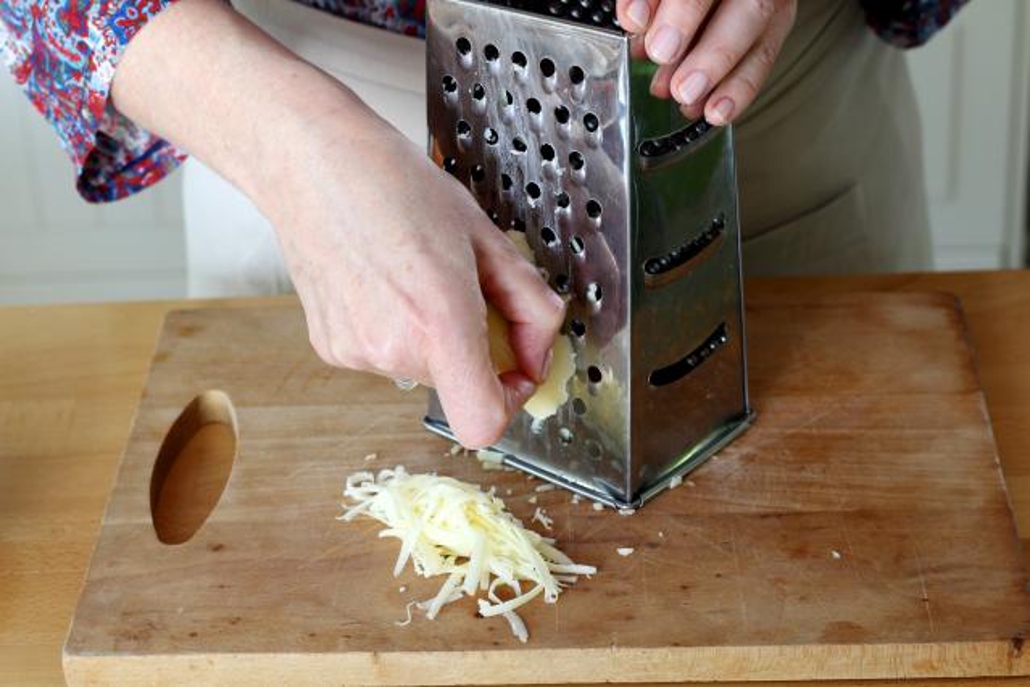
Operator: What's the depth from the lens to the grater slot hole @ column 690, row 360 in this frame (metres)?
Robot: 0.892 metres
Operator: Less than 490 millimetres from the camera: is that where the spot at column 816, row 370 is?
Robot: nope
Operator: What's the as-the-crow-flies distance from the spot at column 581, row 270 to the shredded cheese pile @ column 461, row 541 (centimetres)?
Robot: 10.9 centimetres
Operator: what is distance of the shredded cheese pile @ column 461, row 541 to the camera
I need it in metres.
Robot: 0.849 metres
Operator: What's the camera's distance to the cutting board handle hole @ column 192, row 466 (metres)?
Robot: 0.937 metres
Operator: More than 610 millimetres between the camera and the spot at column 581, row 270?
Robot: yep
